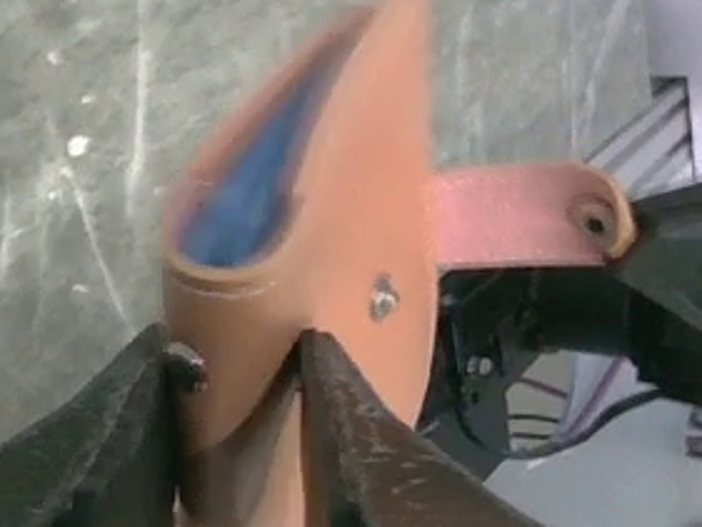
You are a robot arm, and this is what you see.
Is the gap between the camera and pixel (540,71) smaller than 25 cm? no
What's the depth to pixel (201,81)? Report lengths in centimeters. 35
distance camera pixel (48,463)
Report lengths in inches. 4
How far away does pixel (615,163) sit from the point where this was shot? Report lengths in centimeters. 68
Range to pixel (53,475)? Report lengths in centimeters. 9
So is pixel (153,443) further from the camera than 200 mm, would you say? no
